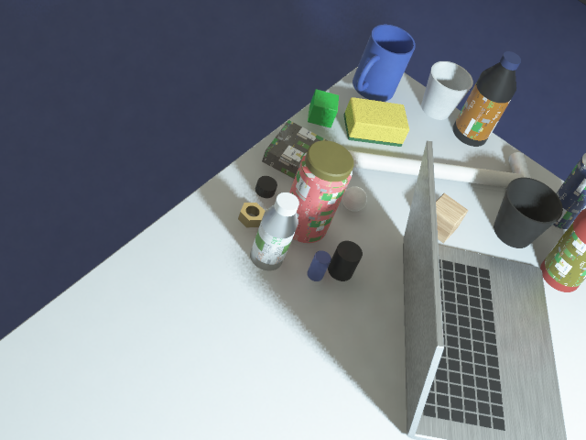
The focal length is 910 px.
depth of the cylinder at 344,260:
1.24 meters
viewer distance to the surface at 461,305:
1.28 meters
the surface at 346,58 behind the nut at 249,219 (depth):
1.32 meters
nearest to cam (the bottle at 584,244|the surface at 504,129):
the bottle at 584,244
